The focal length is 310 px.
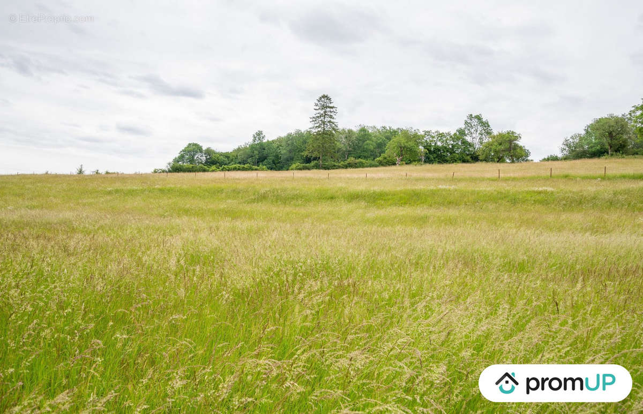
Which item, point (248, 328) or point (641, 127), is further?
point (641, 127)

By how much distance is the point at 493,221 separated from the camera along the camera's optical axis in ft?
45.3

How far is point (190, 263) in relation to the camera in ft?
18.8

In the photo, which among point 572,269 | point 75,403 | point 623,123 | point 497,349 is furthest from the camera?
point 623,123

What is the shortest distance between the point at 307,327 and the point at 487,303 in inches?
94.3

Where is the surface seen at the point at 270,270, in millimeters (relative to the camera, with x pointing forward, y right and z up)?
(5164, -850, -1061)

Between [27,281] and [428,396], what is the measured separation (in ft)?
16.3

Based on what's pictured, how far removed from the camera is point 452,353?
2.70 metres

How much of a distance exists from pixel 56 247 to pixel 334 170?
2087 inches

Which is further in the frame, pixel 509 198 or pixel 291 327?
pixel 509 198

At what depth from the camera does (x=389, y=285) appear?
439 centimetres

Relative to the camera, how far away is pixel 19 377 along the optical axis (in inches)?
87.4

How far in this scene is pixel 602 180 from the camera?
28312mm

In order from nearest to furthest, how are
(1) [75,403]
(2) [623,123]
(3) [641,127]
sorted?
(1) [75,403] → (3) [641,127] → (2) [623,123]

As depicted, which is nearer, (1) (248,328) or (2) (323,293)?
(1) (248,328)

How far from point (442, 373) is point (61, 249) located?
22.3ft

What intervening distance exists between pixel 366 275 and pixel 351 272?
0.33m

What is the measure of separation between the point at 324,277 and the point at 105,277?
308cm

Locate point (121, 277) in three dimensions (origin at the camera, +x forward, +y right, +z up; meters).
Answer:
(4.30, -2.80, -0.98)

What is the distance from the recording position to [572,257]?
6324 millimetres

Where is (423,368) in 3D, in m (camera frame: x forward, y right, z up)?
(2.30, 0.76, -1.20)

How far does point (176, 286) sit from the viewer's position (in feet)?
13.7

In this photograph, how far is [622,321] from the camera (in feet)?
11.0
